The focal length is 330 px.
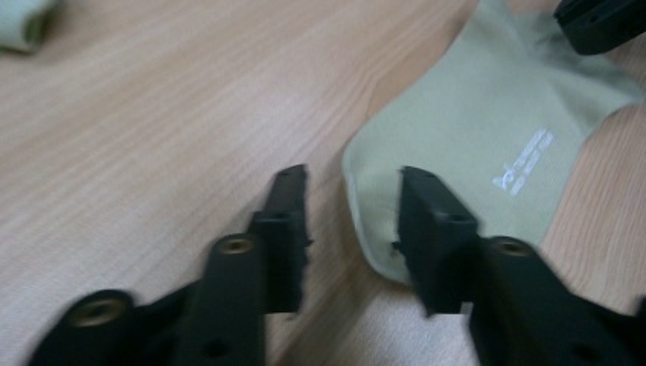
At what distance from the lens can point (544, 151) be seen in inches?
5.68

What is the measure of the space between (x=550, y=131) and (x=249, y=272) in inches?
6.00

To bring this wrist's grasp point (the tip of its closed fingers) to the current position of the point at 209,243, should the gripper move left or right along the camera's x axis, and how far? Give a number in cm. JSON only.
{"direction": "left", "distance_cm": 4.7}

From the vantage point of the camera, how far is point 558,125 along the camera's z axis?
152 millimetres

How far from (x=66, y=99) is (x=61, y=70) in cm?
1.6

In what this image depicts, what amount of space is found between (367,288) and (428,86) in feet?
0.33

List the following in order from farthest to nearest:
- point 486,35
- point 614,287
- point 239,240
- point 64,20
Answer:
1. point 486,35
2. point 64,20
3. point 614,287
4. point 239,240

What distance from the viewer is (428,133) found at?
0.14 m

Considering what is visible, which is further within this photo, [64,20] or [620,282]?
[64,20]

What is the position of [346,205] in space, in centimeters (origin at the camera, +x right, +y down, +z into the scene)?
(0.8, 0.7, 11.2)

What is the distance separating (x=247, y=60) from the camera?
0.489 ft

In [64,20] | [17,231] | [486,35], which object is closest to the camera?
[17,231]

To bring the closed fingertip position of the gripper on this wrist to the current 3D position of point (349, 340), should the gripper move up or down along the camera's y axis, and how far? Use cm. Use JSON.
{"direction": "down", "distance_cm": 4.1}

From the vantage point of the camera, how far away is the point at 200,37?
15.1 centimetres

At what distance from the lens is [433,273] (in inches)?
2.94

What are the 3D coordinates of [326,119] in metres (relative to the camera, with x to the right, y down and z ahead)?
(0.002, -0.027, 0.140)

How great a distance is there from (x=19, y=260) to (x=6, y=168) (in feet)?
0.11

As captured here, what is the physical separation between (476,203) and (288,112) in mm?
82

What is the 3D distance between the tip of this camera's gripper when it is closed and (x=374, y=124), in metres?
0.04

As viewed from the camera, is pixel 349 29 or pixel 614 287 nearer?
pixel 614 287

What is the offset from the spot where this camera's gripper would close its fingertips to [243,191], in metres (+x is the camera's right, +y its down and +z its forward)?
(-0.039, -0.005, 0.006)

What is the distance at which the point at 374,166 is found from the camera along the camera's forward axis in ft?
0.38

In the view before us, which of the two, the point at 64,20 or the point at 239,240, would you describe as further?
the point at 64,20

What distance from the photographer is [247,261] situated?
65 millimetres

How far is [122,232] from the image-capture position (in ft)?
0.35

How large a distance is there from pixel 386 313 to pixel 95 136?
121 millimetres

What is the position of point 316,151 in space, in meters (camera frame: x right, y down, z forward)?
(-0.003, -0.013, 0.132)
